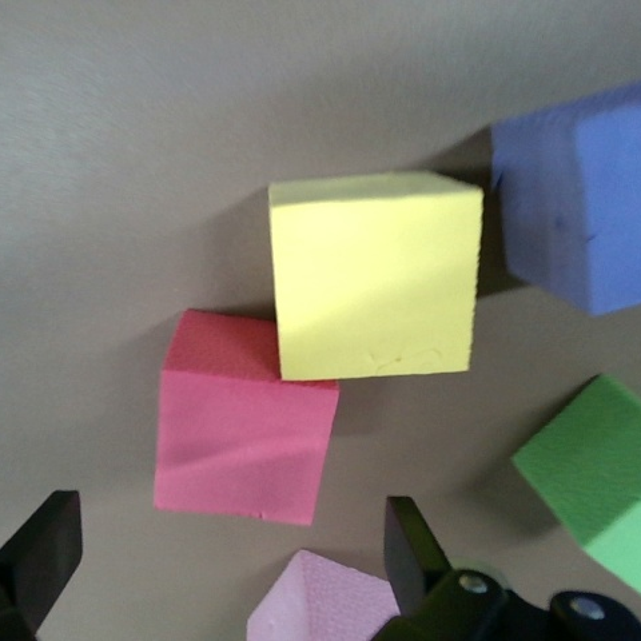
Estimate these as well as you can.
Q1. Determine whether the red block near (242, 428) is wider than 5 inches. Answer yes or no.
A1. no

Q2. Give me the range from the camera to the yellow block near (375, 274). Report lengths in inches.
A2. That's 6.3 inches.

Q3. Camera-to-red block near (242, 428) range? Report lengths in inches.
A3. 7.0 inches or so.

